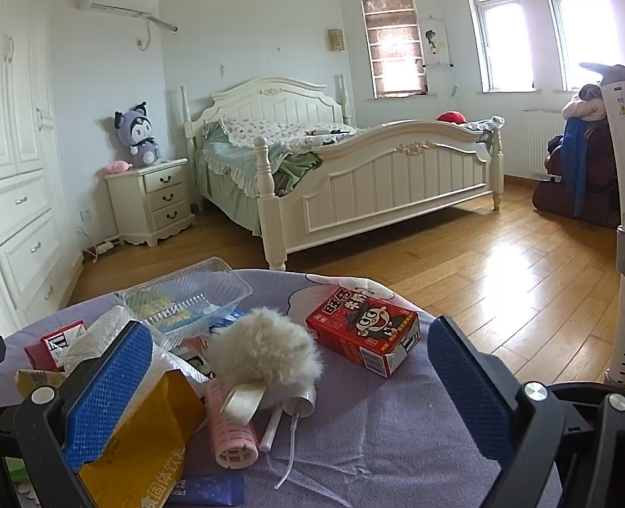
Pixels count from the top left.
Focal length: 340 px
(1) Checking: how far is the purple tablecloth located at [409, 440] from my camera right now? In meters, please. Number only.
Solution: 0.19
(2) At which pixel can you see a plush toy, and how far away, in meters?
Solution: [136, 134], 2.39 m
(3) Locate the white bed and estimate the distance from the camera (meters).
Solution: [353, 173], 1.69 m
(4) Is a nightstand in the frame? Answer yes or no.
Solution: yes
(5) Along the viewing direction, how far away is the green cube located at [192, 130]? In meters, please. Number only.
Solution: no green cube in view
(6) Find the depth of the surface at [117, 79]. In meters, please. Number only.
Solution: 2.27
